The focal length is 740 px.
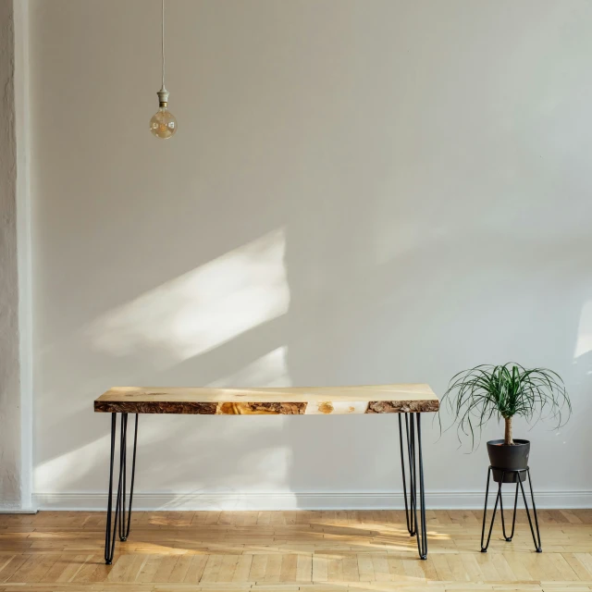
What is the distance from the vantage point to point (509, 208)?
4.04 meters

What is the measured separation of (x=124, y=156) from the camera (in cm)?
407

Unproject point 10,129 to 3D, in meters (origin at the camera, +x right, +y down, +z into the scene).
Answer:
(-1.54, -0.90, 3.99)

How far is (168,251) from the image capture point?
4.08m

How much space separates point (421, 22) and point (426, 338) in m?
1.71

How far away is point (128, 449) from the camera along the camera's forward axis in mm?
4148

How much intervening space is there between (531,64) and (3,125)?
2873mm

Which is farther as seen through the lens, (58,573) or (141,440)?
(141,440)

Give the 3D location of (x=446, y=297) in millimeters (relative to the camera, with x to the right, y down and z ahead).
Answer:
(827, 8, 4066)

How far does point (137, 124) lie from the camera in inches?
160

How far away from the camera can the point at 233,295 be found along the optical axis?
13.4ft

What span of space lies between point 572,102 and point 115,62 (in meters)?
2.50

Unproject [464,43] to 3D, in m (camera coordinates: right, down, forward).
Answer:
(0.91, -1.36, 4.00)

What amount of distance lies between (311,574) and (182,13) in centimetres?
295

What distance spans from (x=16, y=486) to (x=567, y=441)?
10.0ft

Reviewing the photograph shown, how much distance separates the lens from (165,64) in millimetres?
4043

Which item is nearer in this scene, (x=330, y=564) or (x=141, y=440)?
(x=330, y=564)

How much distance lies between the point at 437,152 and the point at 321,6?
101cm

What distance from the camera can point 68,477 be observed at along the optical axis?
4.15 metres

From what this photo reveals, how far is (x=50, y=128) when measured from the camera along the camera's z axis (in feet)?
13.4

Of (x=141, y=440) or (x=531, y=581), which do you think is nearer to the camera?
(x=531, y=581)
